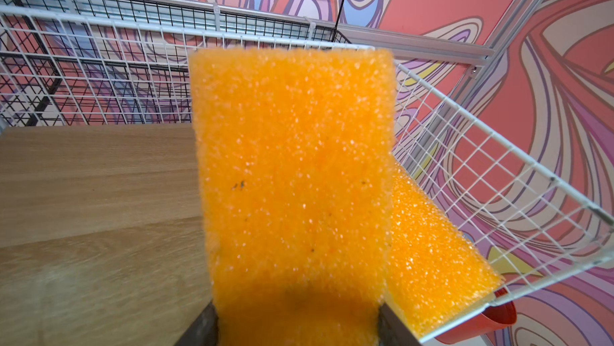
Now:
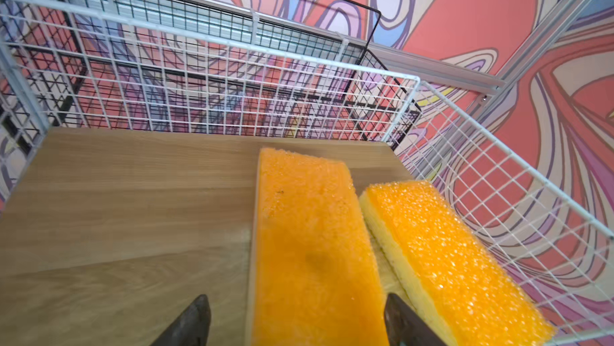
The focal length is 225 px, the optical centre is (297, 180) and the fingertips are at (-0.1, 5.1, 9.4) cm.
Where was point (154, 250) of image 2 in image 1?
[93, 228]
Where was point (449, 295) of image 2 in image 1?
[388, 252]
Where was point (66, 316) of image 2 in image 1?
out of view
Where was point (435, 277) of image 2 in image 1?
[375, 236]
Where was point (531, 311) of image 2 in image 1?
[479, 263]
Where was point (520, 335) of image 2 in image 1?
[463, 286]
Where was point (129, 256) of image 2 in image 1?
[67, 235]
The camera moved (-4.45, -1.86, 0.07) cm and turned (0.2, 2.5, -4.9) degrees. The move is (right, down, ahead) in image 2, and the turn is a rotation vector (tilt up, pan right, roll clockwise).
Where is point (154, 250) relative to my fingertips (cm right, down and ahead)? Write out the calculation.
Same point in image 1: (93, 228)
Lens distortion: small
Corrected for the turn = (93, 228) rotated by (-0.2, -2.5, 4.9) degrees = (71, 212)
Shift in x = 71 − 154 = -83 px
Pixels from centre = 71 − 297 = -226 px
Depth = (focal length × move right − pixels from centre × move ahead) ÷ shift = (225 × (-4.45) − (-226) × 0.07) ÷ (-83) = (-1001.25 − (-15.82)) ÷ (-83) = -985.43 ÷ (-83) = 11.9 cm
Right of the camera ≈ -7.6 cm
Down from the camera ≈ 3.5 cm
Offset = (right, down, depth) − fingertips = (-7.6, 3.5, 11.9) − (-0.1, 5.1, 9.4) = (-7.5, -1.6, 2.5) cm
Is that point where the fingertips would close? no
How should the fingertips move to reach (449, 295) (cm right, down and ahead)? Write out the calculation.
Same point in image 1: (388, 252)
Lens distortion: small
Corrected for the turn = (388, 252) rotated by (-0.2, -2.5, 4.9) degrees = (371, 259)
Shift in x = 371 − 449 = -78 px
Pixels from centre = 371 − 297 = 74 px
Depth = (focal length × move right − pixels from centre × move ahead) ÷ shift = (225 × (-4.45) − 74 × 0.07) ÷ (-78) = (-1001.25 − 5.18) ÷ (-78) = -1006.43 ÷ (-78) = 12.9 cm
Right of the camera ≈ 8.8 cm
Down from the camera ≈ 6.2 cm
Offset = (right, down, depth) − fingertips = (8.8, 6.2, 12.9) − (-0.1, 5.1, 9.4) = (8.9, 1.1, 3.5) cm
Is that point where the fingertips would close? no
